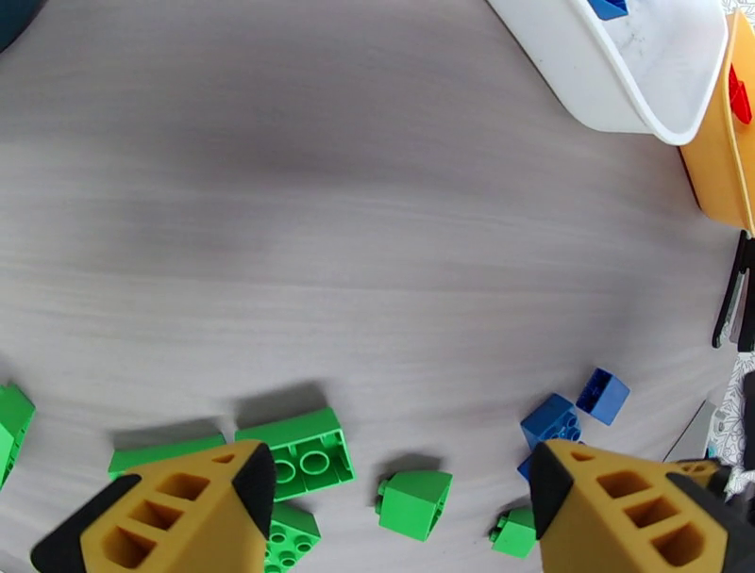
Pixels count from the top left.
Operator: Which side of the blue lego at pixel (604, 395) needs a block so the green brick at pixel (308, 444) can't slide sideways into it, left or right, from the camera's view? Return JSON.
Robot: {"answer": "left"}
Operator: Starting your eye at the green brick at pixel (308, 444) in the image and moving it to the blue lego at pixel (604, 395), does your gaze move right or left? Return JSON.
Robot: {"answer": "right"}
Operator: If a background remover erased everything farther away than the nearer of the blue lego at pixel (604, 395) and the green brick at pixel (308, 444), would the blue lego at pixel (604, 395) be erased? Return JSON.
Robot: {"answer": "yes"}
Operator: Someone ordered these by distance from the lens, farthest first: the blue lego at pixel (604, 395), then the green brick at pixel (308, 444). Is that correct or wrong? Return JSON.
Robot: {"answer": "correct"}
